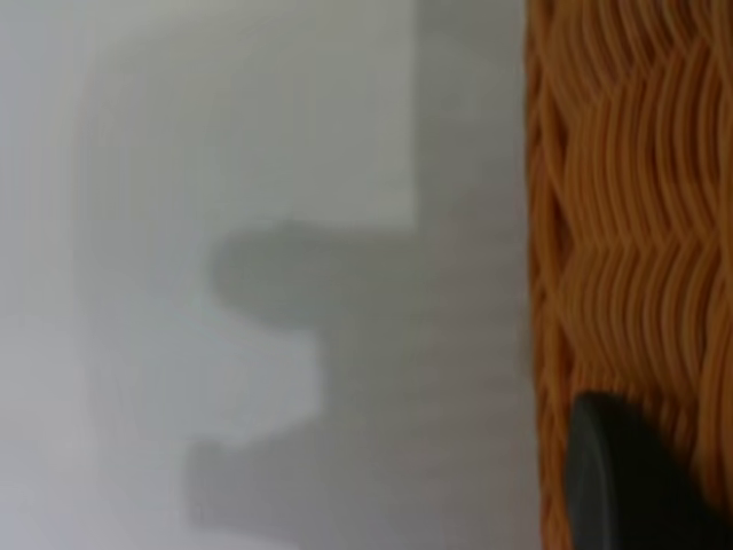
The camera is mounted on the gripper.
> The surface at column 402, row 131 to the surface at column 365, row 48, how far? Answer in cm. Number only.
3.4
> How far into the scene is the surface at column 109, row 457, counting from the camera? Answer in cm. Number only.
24.7
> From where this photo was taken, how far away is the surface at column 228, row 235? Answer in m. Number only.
0.254
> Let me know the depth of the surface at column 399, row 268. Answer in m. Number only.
0.255
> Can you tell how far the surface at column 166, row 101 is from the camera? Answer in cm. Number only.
25.7
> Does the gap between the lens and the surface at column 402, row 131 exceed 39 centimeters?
no
